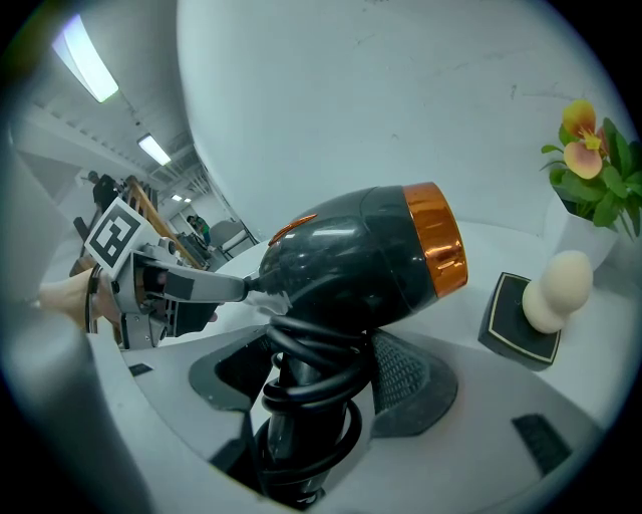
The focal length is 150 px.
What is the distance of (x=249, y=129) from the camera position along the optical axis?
1.304 ft

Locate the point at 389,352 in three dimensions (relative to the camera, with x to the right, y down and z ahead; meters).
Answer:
(0.034, 0.048, 0.064)

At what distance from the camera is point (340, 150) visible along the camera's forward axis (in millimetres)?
242

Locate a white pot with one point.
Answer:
[583, 237]

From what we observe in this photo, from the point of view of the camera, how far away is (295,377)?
7.0 cm

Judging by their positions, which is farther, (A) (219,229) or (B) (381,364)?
(A) (219,229)

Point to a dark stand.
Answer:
(509, 319)

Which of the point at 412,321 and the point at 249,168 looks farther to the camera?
the point at 249,168

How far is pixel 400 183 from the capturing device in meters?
0.203

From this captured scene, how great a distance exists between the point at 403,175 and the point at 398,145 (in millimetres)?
44

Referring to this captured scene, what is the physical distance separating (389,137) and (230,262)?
0.484 m

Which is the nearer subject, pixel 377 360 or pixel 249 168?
pixel 377 360

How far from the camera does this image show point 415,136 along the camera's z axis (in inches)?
5.60

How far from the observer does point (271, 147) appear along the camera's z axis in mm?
387

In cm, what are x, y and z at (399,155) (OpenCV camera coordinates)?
(10.9, -14.1, 17.6)

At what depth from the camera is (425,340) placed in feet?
0.349

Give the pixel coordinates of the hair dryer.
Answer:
(352, 263)

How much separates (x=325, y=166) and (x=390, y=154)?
0.497 feet

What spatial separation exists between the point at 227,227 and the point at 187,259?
3.682 feet

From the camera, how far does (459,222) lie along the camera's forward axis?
0.547 ft
